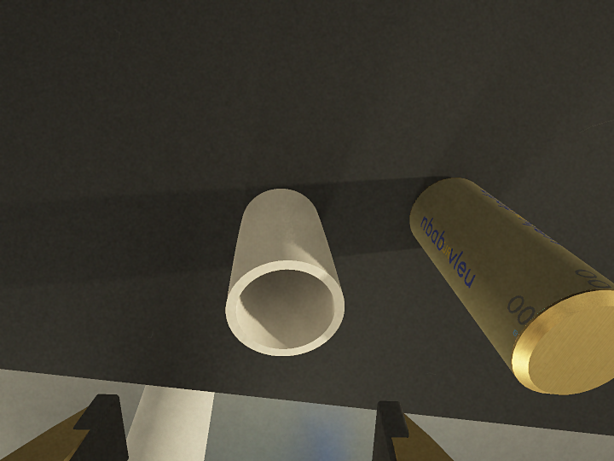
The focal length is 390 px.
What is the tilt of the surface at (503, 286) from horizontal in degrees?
90°.
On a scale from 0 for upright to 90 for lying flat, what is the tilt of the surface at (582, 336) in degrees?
90°.
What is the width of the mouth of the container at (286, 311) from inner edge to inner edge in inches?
1.8 inches.
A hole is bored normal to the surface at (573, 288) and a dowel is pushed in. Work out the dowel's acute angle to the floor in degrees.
0°.
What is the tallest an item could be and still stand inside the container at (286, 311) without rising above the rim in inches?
3.5 inches.
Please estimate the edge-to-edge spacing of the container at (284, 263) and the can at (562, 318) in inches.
2.3 inches.
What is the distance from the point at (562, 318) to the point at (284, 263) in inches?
4.2 inches.
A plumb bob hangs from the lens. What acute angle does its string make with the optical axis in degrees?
27°.
